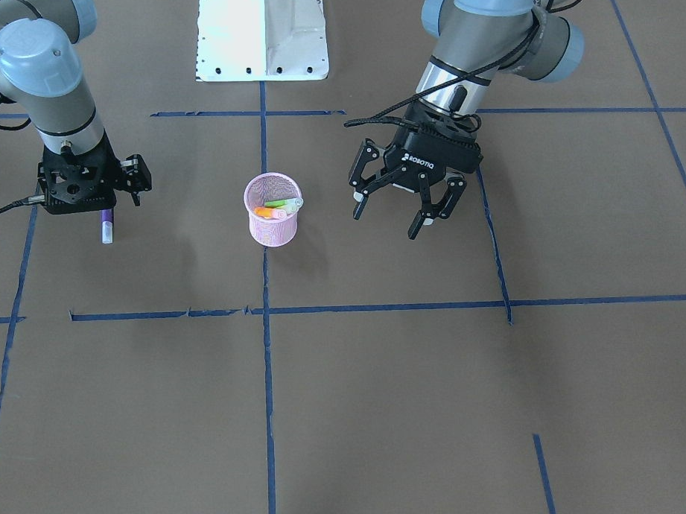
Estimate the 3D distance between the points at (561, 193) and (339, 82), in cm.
47.4
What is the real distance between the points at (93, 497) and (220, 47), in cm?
83.2
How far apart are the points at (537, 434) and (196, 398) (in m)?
0.52
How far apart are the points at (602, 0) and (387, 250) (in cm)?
83.4
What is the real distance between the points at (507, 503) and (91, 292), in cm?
70.6
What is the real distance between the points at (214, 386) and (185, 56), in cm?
66.5
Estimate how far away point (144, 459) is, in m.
0.74
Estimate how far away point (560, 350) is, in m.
0.82
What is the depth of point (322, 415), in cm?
77.2
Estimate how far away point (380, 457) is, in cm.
75.1
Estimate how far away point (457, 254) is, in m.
0.89
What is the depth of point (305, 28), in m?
1.06
